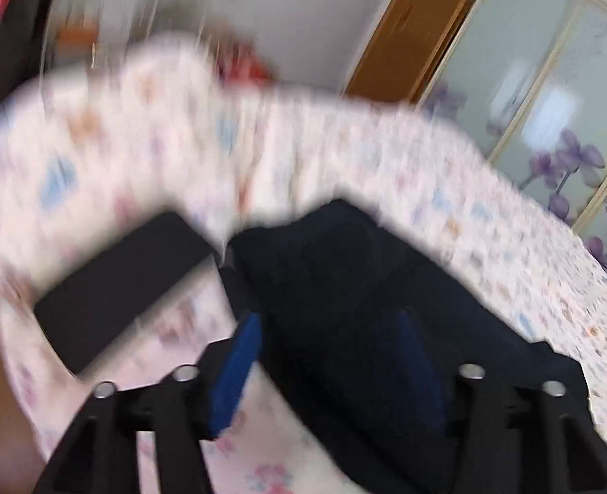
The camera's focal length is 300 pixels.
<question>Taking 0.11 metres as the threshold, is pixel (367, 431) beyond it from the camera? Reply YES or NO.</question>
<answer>YES</answer>
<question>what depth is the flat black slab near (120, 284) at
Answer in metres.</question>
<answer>It's 0.160 metres away.</answer>
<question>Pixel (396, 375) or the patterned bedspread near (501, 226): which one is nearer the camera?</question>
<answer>Pixel (396, 375) is in front.</answer>
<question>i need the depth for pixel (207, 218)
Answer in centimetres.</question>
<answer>It's roughly 22.5 centimetres from the lens.</answer>
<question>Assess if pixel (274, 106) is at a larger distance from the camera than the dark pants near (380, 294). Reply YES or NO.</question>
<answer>YES</answer>
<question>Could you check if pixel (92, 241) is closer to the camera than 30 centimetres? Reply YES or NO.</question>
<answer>YES</answer>
